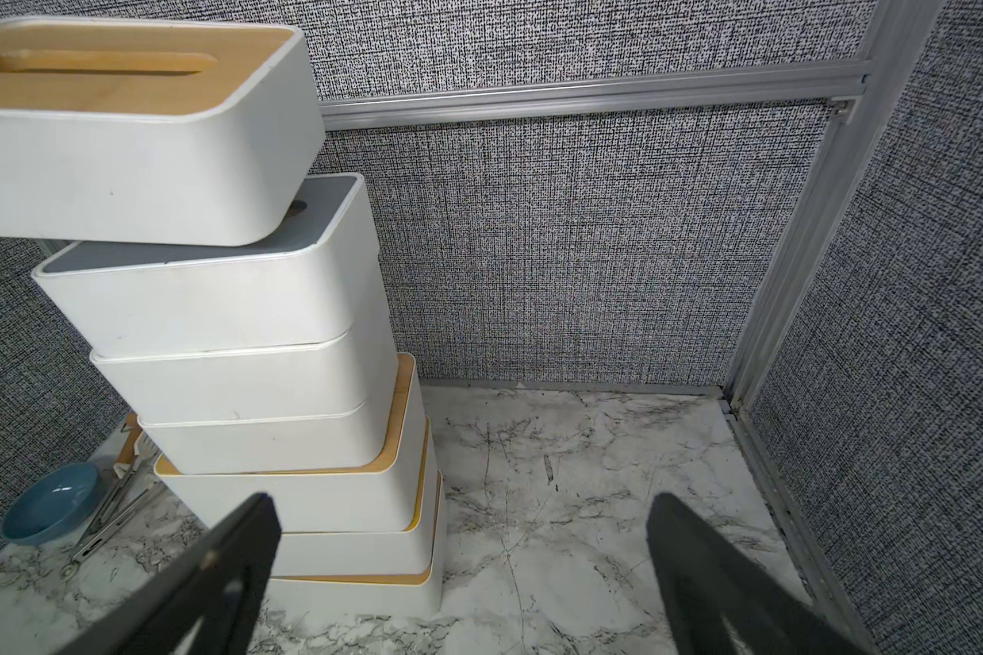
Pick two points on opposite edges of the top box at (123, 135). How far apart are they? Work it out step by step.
Actual size ≈ 13.3 cm
Endpoints: (120, 240), (128, 20)
Size in pixels = √((128 - 120)² + (240 - 20)²) = 220 px
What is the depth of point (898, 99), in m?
0.403
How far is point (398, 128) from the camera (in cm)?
52.5
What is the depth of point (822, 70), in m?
0.402
